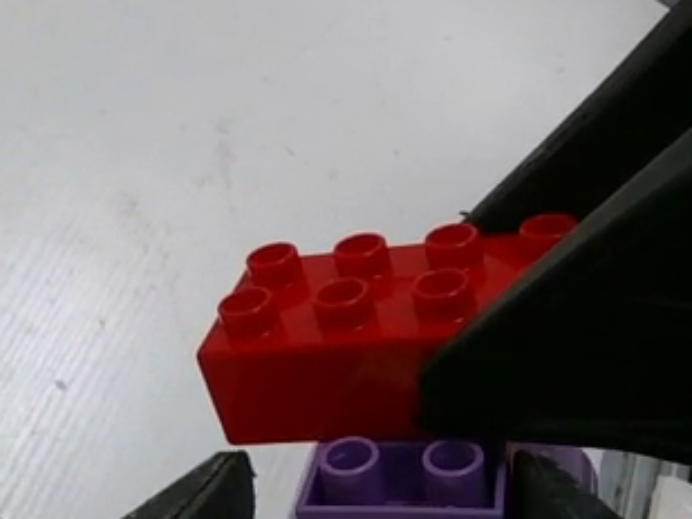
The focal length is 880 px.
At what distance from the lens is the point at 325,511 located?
130 mm

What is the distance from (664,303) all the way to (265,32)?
405 millimetres

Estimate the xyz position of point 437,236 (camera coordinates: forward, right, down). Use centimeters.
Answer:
(15.2, 1.6, -0.4)

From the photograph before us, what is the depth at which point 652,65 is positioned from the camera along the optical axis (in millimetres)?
136

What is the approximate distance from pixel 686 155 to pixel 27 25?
396 millimetres

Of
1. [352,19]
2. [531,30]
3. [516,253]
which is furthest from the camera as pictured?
[531,30]

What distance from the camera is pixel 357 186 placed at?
0.45 meters

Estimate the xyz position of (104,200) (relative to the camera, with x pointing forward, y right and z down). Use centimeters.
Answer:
(40.2, -10.6, -2.5)

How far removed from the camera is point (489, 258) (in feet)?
0.48

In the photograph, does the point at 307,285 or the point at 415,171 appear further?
the point at 415,171

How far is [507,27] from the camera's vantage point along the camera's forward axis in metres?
0.56

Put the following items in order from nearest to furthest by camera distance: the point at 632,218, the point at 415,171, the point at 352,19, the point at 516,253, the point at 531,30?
the point at 632,218
the point at 516,253
the point at 415,171
the point at 352,19
the point at 531,30

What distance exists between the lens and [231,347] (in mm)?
139

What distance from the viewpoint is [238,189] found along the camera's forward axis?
429mm

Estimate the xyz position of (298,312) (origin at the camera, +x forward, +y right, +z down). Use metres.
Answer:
(0.143, -0.007, 0.009)

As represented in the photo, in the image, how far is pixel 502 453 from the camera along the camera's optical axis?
13.1 cm

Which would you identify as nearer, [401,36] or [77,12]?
[77,12]

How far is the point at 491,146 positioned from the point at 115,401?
0.839ft

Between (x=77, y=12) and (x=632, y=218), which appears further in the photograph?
(x=77, y=12)

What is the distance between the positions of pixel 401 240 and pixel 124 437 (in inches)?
6.71

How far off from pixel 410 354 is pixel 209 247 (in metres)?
0.29

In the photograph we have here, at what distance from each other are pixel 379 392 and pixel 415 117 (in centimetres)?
37.1

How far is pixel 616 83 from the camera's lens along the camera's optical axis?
0.459 feet
